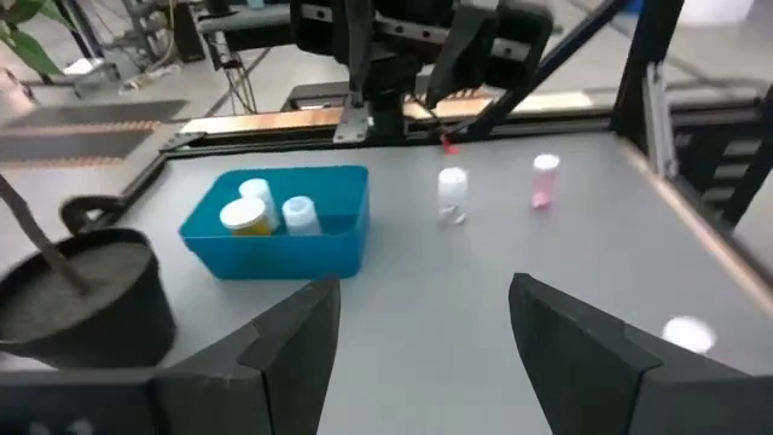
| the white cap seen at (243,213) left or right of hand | Left. |
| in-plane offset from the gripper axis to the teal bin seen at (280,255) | 4.7 in left / 4.3 in down. |
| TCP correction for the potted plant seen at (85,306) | 9.6 in left / 4.2 in down. |
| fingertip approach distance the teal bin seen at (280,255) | 10.1 in. |
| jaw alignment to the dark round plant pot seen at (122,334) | 8.6 in left / 5.1 in down. |
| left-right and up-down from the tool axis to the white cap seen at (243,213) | 6.4 in left / 2.9 in down. |
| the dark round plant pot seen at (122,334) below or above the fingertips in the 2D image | Below. |
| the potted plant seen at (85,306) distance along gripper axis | 6.3 in. |
